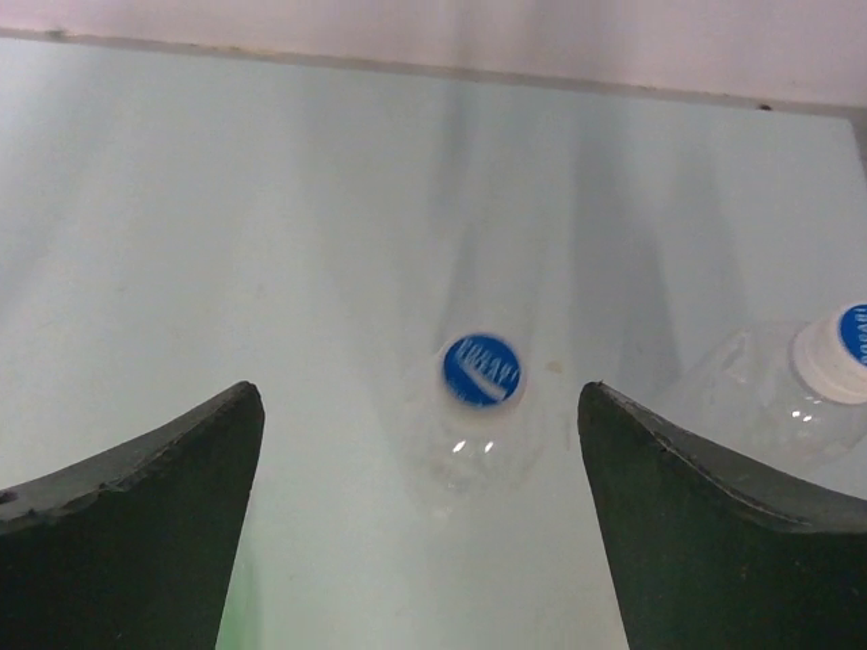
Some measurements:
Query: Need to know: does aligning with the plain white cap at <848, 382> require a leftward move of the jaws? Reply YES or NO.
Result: NO
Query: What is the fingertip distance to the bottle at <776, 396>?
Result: Close to 152 millimetres.
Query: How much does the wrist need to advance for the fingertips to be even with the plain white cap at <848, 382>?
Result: Approx. 25 millimetres.
